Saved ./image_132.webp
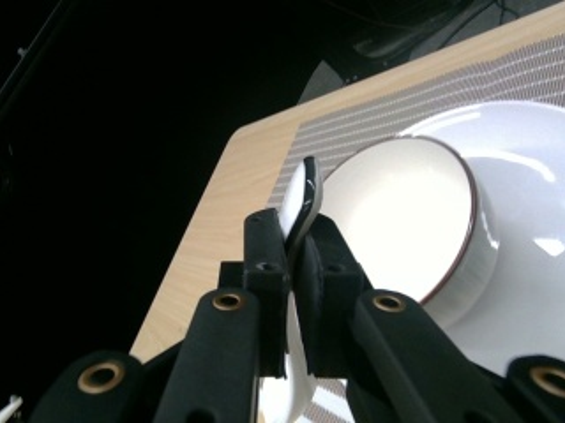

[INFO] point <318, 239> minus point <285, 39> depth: -1.352 m
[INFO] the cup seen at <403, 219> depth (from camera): 0.210 m
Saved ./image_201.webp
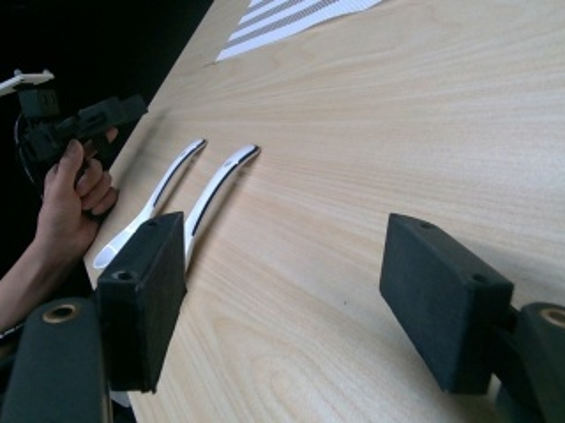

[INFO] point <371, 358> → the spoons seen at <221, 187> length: 0.161 m
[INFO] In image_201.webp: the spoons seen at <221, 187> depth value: 0.254 m
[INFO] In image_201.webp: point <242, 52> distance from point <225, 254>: 0.230 m
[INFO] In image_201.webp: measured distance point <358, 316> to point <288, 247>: 0.053 m
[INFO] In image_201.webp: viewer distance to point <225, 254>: 0.211 m
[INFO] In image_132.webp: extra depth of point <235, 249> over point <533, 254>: 0.236 m
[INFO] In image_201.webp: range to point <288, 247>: 0.176 m
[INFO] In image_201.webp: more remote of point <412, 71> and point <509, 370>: point <412, 71>
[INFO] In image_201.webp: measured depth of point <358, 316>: 0.133 m
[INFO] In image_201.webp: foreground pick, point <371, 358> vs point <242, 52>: point <371, 358>
